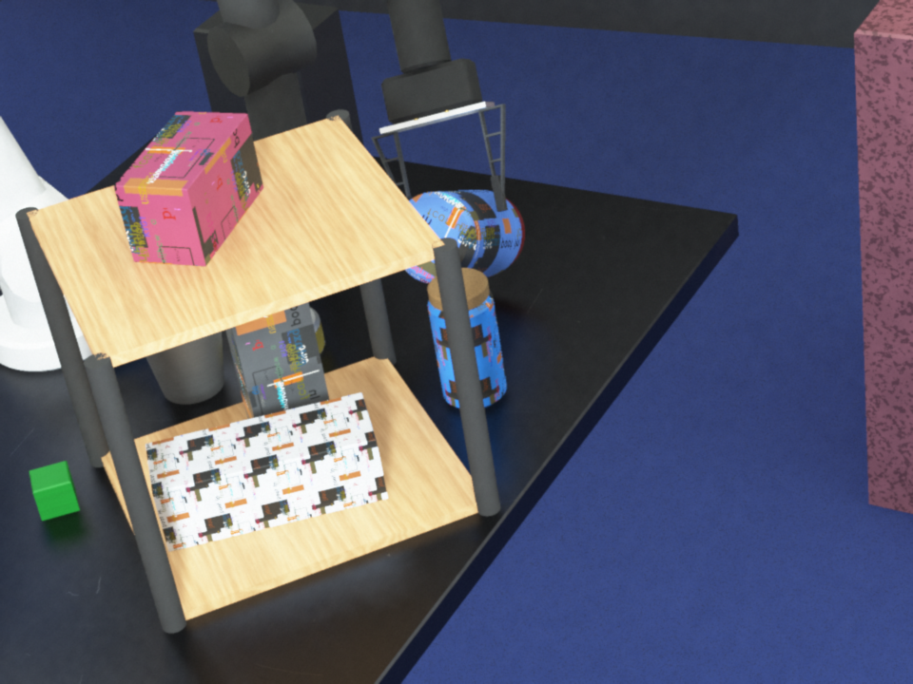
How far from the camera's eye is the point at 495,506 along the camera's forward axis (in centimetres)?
179.5

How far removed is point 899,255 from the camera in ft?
9.46

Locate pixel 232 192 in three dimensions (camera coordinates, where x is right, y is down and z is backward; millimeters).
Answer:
(-187, -125, -1708)

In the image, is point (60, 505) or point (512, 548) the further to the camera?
point (512, 548)

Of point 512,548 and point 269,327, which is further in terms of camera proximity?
point 512,548

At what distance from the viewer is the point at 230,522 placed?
1.80m

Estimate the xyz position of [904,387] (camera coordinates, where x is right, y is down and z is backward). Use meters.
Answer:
(0.659, 0.066, -3.010)

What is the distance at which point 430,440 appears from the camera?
6.174 feet

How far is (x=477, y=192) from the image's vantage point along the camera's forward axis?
2.03 m

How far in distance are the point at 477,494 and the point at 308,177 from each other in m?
0.31

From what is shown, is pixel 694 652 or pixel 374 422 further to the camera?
pixel 694 652

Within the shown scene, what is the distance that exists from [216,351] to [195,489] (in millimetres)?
244

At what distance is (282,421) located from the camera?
71.76 inches

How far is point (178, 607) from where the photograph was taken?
67.66 inches

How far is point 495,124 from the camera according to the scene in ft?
14.28

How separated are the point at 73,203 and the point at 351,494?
0.35m

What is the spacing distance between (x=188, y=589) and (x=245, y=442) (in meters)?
0.14

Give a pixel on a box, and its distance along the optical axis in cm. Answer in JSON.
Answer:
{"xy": [189, 188], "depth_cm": 163.5}
